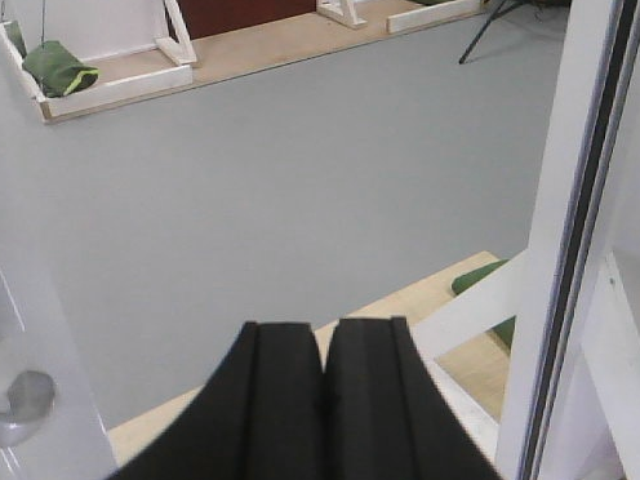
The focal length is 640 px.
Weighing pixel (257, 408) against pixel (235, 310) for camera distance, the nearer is pixel (257, 408).
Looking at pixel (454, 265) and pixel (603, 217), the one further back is pixel (454, 265).
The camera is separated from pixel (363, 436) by 8 cm.
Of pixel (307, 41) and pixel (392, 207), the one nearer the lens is pixel (392, 207).
